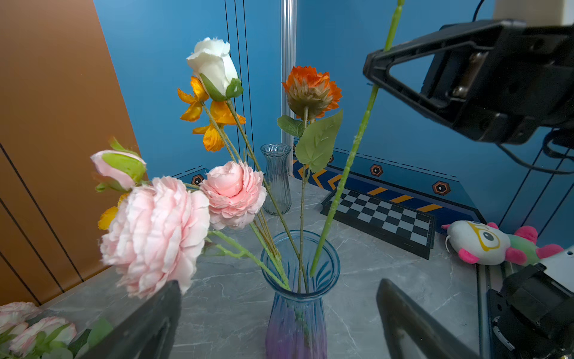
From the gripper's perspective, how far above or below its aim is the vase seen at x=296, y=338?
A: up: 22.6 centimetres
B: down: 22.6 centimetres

B

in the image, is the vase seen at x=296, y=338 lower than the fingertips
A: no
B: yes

B

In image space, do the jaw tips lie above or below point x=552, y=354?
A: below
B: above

B

